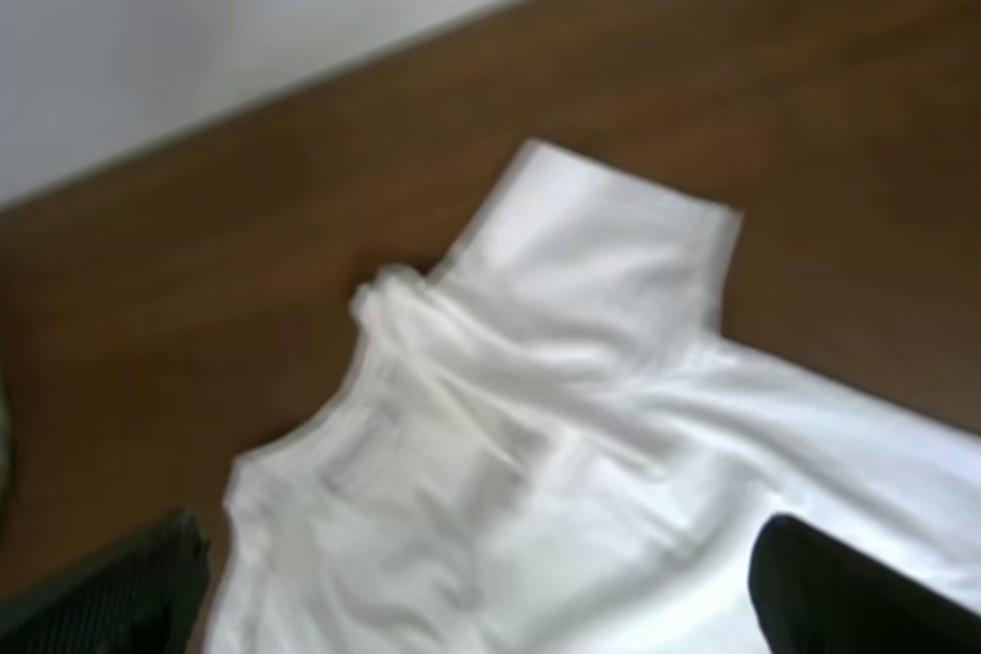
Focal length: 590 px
### How far is the sleeve at <602, 255> displaced sideways from the gripper fingers?
1) 7.5 centimeters to the left
2) 7.5 centimeters to the right
2

### How far away along the pointing direction is the sleeve at <602, 255> from the gripper fingertips?
1) 7.3 centimeters
2) 28.1 centimeters
3) 3.7 centimeters
4) 14.3 centimeters
2

